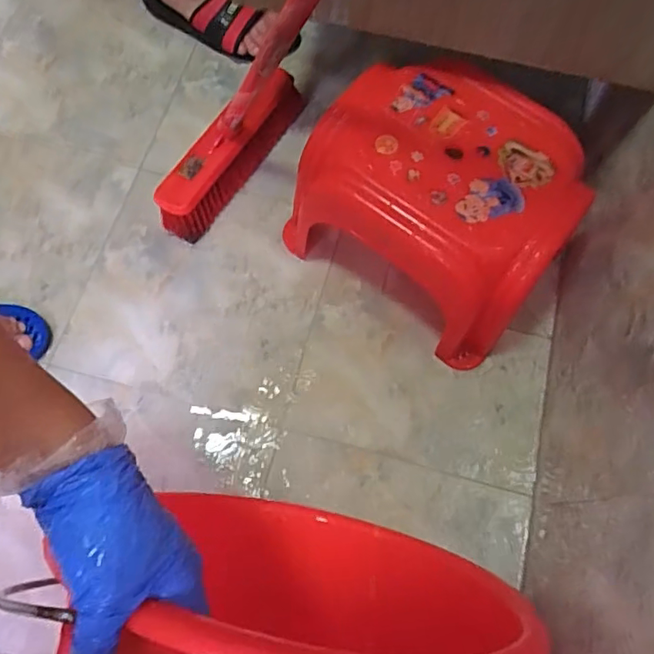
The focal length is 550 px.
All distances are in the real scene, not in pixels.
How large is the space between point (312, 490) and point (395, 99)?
1.483 ft

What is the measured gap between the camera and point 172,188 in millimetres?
717

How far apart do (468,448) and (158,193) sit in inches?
20.13

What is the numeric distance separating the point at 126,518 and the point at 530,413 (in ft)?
1.772

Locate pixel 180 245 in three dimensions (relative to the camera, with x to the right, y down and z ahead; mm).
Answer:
(-201, -111, 754)

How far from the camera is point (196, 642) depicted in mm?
257

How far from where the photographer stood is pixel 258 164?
801mm

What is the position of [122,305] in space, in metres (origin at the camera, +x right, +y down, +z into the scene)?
(-0.272, -0.028, 0.732)

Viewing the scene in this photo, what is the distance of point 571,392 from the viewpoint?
60.9 centimetres

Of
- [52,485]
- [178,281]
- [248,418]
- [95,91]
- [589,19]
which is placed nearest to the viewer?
[52,485]

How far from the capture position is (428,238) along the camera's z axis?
21.96 inches

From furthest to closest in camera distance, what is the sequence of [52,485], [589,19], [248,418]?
[248,418], [589,19], [52,485]

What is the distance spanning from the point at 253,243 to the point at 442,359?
0.294m

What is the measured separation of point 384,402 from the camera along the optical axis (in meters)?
0.684

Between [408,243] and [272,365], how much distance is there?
23.5 cm

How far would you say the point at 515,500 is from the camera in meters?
0.634

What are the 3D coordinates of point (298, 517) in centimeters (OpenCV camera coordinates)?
(-3.1, 20.3, 58.6)

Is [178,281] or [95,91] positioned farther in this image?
[95,91]

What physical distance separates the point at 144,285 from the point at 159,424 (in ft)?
0.626

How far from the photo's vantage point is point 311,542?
57.1cm

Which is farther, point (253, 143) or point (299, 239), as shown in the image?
point (253, 143)

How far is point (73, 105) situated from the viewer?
822mm

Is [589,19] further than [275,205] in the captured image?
No
